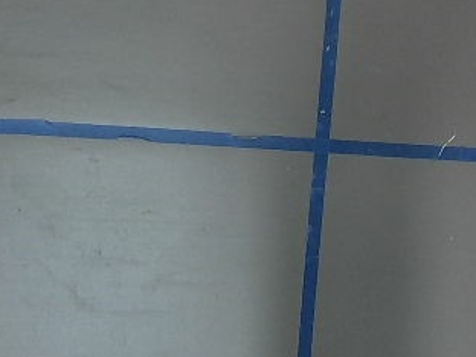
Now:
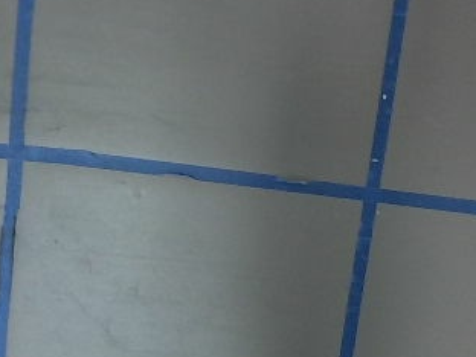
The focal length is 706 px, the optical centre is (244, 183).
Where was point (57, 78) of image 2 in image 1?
[8, 51]
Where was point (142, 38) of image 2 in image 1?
[87, 7]
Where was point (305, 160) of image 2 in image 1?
[254, 116]
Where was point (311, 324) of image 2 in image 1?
[272, 276]
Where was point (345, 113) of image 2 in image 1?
[289, 67]
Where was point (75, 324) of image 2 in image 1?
[43, 288]
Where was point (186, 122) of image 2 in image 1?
[136, 86]
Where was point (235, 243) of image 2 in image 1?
[192, 201]
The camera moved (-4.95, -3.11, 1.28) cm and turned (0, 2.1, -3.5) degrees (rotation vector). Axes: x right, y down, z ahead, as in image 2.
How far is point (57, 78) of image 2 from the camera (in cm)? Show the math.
Same point in image 1: (8, 51)
Lens distortion: small
Without the rotation = (8, 51) rotated by (0, -2.1, 3.5) degrees = (-12, 34)
Parallax in x = -12 − 57 = -69 px
Pixels from centre = -12 − 244 = -256 px
Depth = (focal length × move right − pixels from centre × move ahead) ÷ parallax = (706 × (-4.95) − (-256) × 1.28) ÷ (-69) = (-3494.7 − (-327.68)) ÷ (-69) = -3167.02 ÷ (-69) = 45.9 cm
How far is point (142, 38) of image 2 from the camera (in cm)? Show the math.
Same point in image 1: (87, 7)
Lens distortion: small
Without the rotation = (87, 7) rotated by (0, -2.1, 3.5) degrees = (71, -5)
Parallax in x = 71 − 142 = -71 px
Pixels from centre = 71 − 244 = -173 px
Depth = (focal length × move right − pixels from centre × move ahead) ÷ parallax = (706 × (-4.95) − (-173) × 1.28) ÷ (-71) = (-3494.7 − (-221.44)) ÷ (-71) = -3273.26 ÷ (-71) = 46.1 cm
